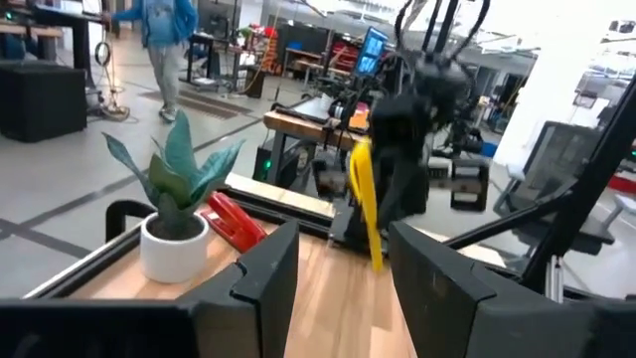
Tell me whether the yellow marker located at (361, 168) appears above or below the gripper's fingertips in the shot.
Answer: above
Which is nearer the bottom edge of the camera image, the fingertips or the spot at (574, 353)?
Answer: the spot at (574, 353)
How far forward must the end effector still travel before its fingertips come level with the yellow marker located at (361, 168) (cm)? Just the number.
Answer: 20.2
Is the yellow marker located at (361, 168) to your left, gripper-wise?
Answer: nope
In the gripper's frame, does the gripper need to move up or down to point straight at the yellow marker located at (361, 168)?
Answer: down
